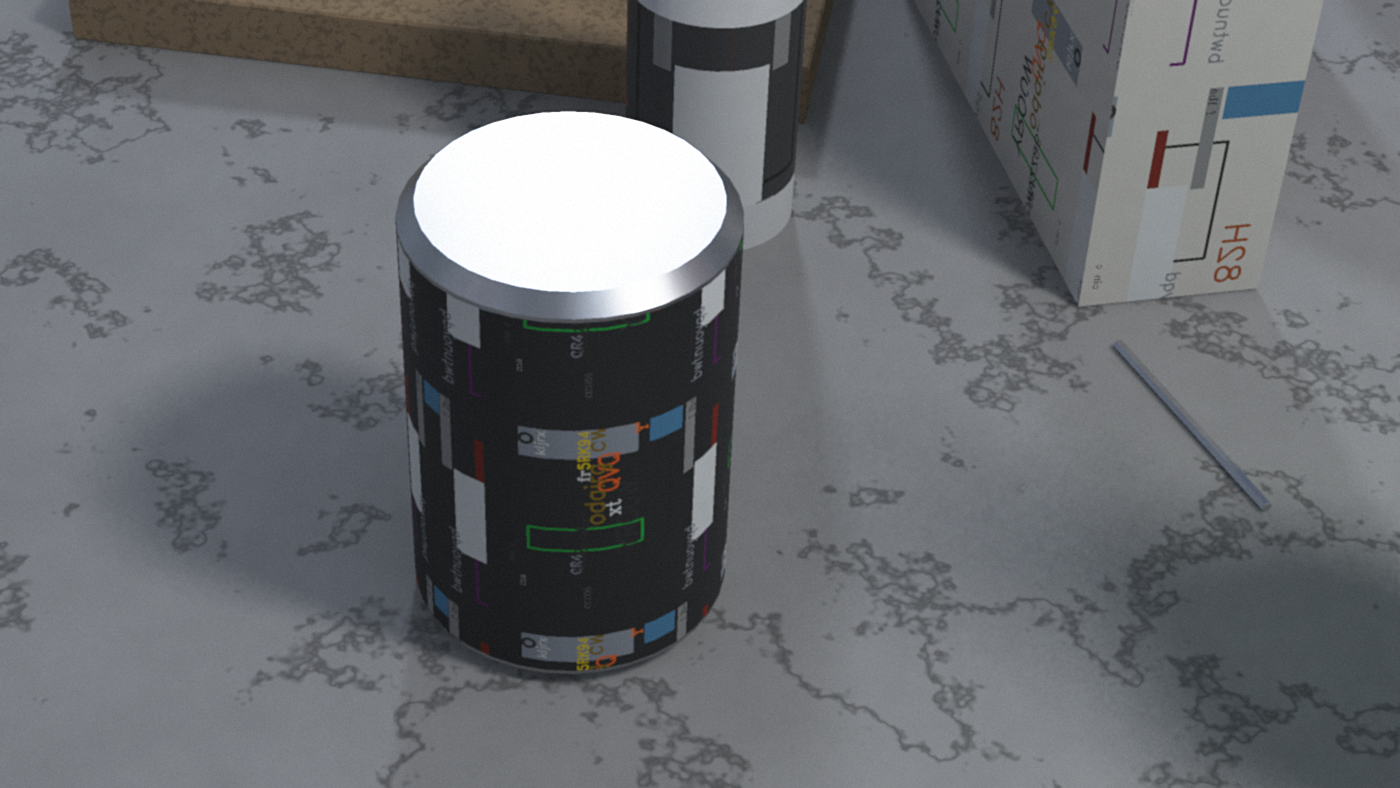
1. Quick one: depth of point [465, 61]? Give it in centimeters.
73.9
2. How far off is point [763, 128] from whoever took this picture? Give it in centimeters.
65.9
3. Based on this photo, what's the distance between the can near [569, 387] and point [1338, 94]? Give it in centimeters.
36.2
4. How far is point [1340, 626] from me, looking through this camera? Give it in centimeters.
57.3
